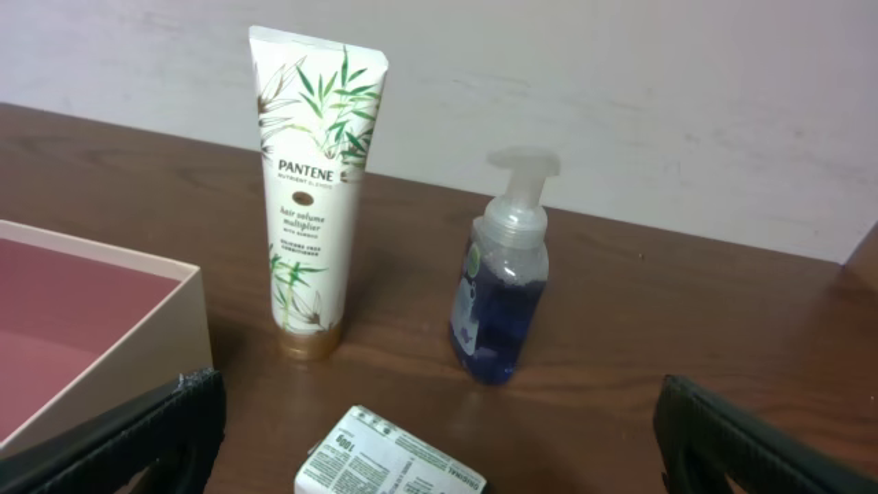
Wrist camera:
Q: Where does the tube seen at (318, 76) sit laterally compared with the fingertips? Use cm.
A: left by 6.3 centimeters
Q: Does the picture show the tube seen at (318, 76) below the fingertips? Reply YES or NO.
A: NO
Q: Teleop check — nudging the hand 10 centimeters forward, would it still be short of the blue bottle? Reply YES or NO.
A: YES
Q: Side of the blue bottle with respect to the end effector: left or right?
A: right
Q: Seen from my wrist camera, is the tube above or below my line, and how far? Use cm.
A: up by 5.5 centimeters
